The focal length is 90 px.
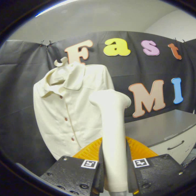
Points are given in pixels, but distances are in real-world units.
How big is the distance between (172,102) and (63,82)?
90.5 centimetres

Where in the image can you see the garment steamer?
[112,136]

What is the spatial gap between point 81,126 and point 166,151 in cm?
39.7

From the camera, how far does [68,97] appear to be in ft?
1.053

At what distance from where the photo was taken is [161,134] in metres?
0.297

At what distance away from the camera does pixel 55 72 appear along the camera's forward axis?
13.95 inches

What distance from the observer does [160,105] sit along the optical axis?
650mm

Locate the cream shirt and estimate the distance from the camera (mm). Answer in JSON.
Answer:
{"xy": [68, 108], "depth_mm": 321}

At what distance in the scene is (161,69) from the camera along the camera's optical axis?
2.033ft

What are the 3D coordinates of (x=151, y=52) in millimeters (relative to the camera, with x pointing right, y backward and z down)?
(465, -612, -506)

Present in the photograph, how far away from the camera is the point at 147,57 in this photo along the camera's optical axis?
0.623 metres

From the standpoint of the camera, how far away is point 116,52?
2.096 ft

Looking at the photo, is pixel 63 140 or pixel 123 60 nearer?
pixel 63 140

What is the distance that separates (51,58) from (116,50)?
58.9 cm

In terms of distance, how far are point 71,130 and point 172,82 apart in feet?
3.013

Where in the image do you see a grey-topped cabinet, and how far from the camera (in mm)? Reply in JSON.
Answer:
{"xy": [166, 128], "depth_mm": 334}

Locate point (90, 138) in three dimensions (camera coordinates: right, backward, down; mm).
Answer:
(-35, -305, 173)

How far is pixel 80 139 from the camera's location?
311mm

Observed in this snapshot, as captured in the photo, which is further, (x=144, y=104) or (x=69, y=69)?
(x=144, y=104)
